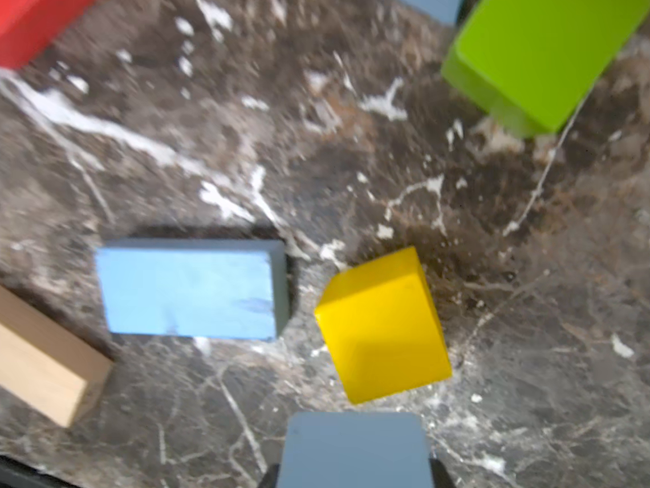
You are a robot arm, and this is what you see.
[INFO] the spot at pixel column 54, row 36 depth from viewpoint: 13.4cm
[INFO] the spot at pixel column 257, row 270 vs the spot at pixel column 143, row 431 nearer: the spot at pixel column 257, row 270
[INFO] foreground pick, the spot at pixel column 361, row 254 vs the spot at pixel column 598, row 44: the spot at pixel column 598, row 44
